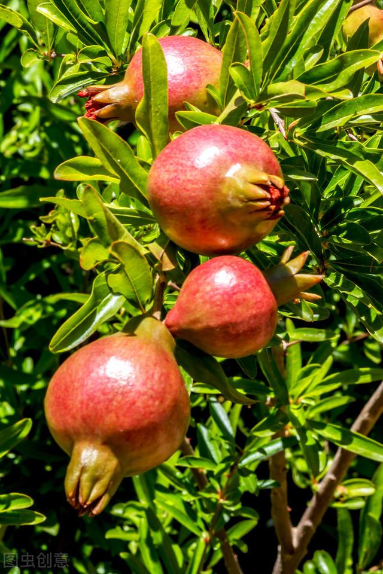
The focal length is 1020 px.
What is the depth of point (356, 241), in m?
0.65
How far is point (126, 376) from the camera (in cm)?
48.3
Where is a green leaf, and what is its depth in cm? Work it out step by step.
Location: (154, 95)
Edge pixels: (151, 34), (155, 156)
Size in the image = sqrt((155 - 151)^2 + (156 - 34)^2) = 122 px
True size: about 6.7 cm
Distance = focal length * true size / size in the image = 1020 * 6.7 / 122 = 56.0 cm
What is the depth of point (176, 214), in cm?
50.8
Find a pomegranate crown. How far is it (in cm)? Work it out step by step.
Location: (291, 278)
Edge pixels: (280, 260), (306, 300)
Size in the image = sqrt((306 - 280)^2 + (300 - 260)^2) = 48 px
True size: about 2.4 cm
Distance = focal length * true size / size in the image = 1020 * 2.4 / 48 = 51.0 cm
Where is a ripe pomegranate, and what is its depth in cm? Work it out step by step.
Location: (116, 411)
Edge pixels: (77, 509), (154, 319)
Size in the image = sqrt((154 - 77)^2 + (509 - 319)^2) = 205 px
True size: about 9.8 cm
Distance = focal length * true size / size in the image = 1020 * 9.8 / 205 = 48.8 cm
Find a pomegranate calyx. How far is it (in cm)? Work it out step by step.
Location: (92, 477)
Edge pixels: (85, 513), (99, 443)
Size in the image = sqrt((99 - 85)^2 + (513 - 443)^2) = 71 px
True size: about 3.4 cm
Distance = focal length * true size / size in the image = 1020 * 3.4 / 71 = 48.8 cm
